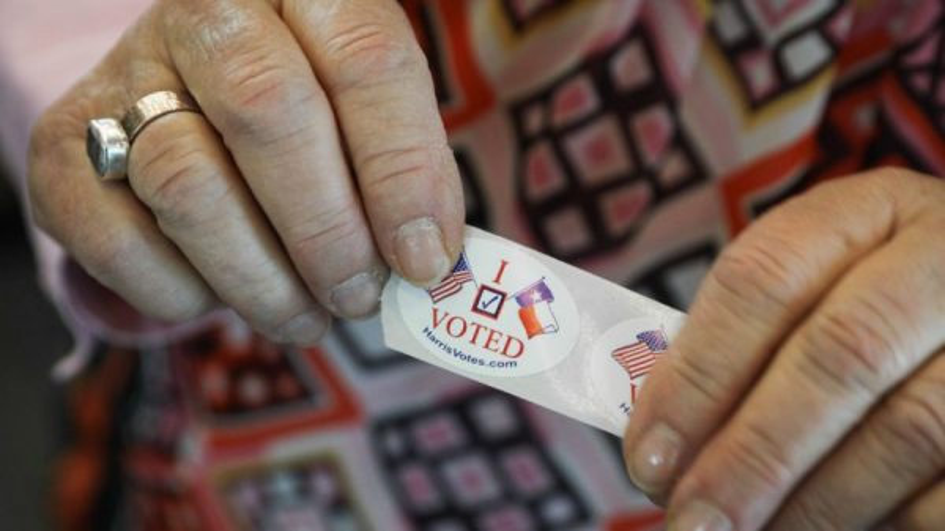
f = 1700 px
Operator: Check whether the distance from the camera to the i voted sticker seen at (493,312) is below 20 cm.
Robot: No
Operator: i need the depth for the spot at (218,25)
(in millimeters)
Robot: The depth is 362 mm.
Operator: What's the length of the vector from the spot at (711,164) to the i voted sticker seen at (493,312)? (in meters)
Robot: Around 0.089 m.
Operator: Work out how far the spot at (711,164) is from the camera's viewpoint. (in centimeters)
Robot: Close to 43.2 cm.
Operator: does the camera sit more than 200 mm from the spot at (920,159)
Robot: Yes
